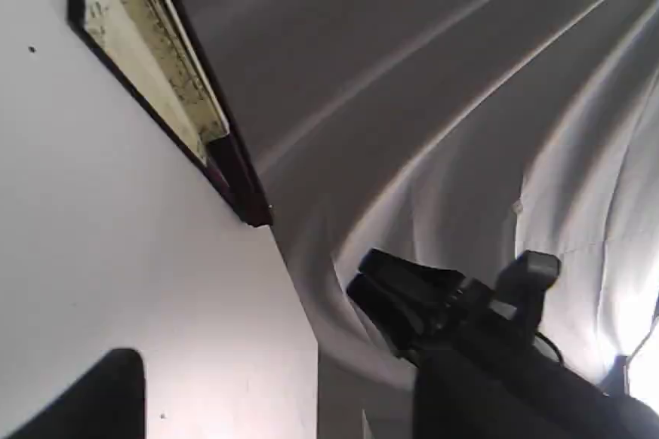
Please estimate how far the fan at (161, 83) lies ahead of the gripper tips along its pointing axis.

385 millimetres.

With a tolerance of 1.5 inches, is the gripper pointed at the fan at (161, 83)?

No.

